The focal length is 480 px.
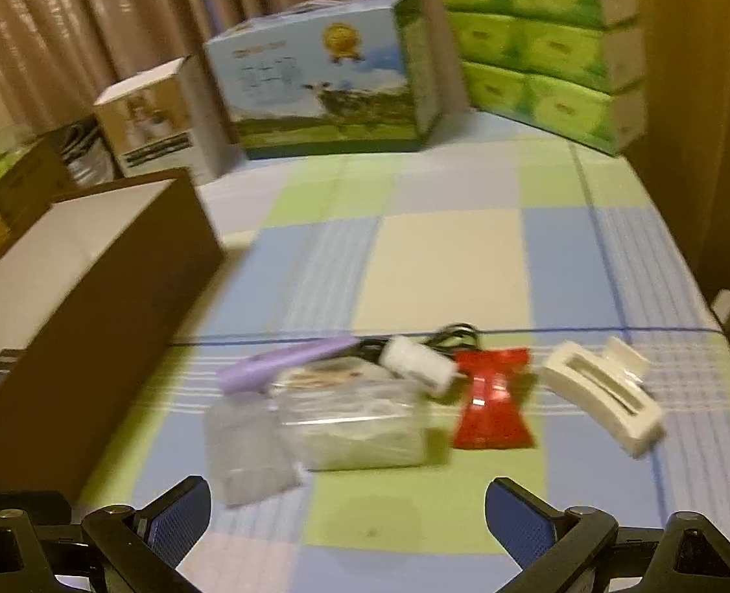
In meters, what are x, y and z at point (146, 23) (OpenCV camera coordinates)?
(-0.726, -0.968, 1.347)

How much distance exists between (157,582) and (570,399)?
303 mm

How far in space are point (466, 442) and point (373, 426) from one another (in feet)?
0.21

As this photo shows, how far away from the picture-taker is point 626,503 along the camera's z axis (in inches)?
9.58

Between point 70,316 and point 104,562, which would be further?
point 70,316

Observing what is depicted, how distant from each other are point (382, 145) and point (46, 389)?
1.637 ft

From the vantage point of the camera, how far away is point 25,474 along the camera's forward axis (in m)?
0.27

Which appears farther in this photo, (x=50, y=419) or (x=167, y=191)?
(x=167, y=191)

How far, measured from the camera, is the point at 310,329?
41.3 cm

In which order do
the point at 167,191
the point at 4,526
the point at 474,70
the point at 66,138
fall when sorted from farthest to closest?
the point at 66,138 > the point at 474,70 > the point at 167,191 > the point at 4,526

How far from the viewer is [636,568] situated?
0.07 metres

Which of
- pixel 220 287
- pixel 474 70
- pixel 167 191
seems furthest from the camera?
pixel 474 70

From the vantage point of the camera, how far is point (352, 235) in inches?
19.90

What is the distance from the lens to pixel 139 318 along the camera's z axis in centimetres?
39.8

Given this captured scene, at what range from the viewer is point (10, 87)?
144.8 centimetres

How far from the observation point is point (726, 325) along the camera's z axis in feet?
1.92

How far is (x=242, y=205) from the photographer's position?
24.06 inches

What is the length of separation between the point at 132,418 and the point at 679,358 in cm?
45.2

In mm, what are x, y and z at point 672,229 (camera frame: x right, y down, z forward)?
(568, -144, 763)

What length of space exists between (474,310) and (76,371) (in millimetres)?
324

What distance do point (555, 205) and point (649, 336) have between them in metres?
0.19

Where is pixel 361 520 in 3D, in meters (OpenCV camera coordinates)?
(-0.002, 0.137, 0.274)

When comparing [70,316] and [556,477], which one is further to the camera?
[70,316]
